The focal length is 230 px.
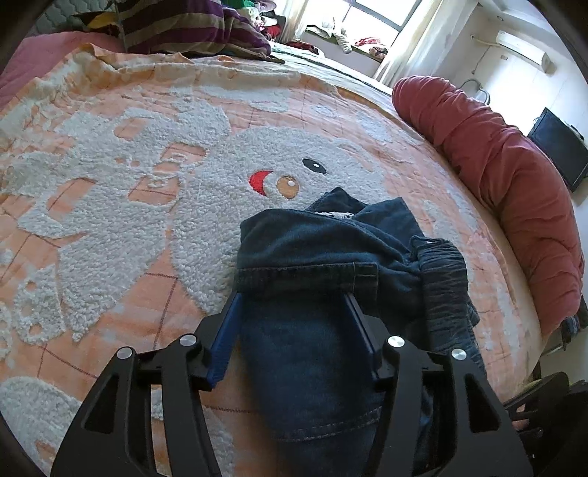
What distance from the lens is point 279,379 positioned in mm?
92

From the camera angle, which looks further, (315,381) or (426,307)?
(426,307)

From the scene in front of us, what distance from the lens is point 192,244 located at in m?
0.153

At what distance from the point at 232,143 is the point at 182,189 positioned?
100 mm

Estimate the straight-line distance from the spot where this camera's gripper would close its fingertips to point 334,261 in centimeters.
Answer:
3.5

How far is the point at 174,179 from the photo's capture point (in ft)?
0.606

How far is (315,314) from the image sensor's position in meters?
0.114

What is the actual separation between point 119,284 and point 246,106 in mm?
323

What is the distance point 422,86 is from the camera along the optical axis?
1.806 feet

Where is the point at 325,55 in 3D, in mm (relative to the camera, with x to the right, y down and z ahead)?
(384, -2155, 1938)

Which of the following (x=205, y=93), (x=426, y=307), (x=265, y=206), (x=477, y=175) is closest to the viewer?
(x=426, y=307)

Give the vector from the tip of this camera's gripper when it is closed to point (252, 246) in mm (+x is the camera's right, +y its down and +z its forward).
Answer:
(-23, -32, 0)

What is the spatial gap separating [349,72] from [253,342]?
1396 millimetres

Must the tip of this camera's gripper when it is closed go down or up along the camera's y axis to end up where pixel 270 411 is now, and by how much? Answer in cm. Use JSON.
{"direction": "down", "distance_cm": 4.5}

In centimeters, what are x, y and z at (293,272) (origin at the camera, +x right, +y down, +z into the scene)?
(0.1, 1.6, 11.8)

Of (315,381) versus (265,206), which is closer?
(315,381)

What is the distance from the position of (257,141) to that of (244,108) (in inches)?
4.18

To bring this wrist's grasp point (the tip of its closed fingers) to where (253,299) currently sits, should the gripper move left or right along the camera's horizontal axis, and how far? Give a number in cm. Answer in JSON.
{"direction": "left", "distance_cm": 2.1}

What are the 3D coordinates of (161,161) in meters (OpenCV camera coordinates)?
(-0.134, -0.082, 0.193)

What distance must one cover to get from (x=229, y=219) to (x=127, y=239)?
84 mm

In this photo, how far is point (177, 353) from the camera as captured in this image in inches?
2.60

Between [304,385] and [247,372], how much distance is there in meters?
0.039

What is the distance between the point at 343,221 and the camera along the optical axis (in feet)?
0.449

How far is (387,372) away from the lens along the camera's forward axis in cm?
6.3

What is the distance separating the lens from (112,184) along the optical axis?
156 mm

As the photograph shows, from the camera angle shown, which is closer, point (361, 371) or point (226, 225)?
point (361, 371)

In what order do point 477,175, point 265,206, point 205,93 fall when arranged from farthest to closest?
1. point 477,175
2. point 205,93
3. point 265,206
